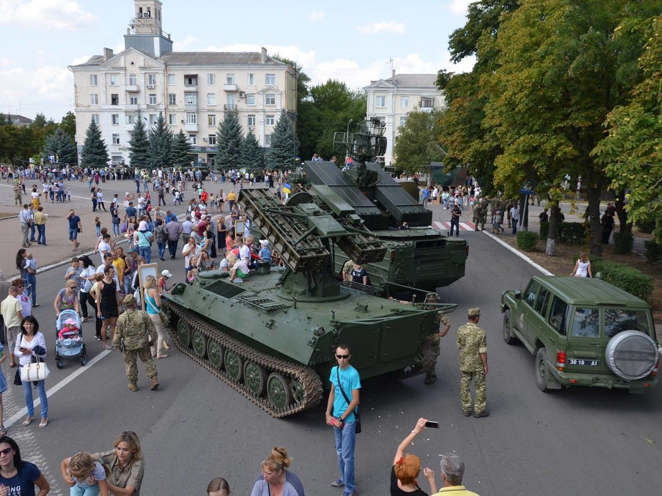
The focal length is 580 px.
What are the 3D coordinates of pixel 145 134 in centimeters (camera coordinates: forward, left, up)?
(6170, 2003, 1229)

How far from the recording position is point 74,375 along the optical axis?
10213 mm

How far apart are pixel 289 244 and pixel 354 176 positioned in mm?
8605

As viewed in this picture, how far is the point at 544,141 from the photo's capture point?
717 inches

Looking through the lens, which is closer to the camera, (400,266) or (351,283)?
(351,283)

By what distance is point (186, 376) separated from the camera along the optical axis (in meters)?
10.3

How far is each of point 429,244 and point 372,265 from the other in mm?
1525

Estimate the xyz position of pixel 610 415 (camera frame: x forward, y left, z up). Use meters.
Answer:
(9.15, -4.38, -2.63)

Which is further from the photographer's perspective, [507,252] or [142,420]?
[507,252]

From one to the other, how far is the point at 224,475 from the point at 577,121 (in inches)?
602

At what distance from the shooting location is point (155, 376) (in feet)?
31.6

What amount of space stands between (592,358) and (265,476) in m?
6.24

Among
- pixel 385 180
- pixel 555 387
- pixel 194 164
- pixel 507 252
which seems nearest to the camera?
pixel 555 387

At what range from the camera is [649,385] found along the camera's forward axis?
8.91 metres

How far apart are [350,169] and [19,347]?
1159 centimetres

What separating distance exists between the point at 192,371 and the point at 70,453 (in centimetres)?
327

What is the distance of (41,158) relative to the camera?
217ft

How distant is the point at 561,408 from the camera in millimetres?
9311

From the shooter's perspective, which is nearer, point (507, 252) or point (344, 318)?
point (344, 318)

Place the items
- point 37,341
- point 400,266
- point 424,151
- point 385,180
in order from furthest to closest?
point 424,151 → point 385,180 → point 400,266 → point 37,341

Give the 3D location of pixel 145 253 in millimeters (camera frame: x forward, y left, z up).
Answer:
(18341, 5955, -167)

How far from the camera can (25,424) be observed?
27.0ft

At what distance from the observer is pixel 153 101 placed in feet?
240
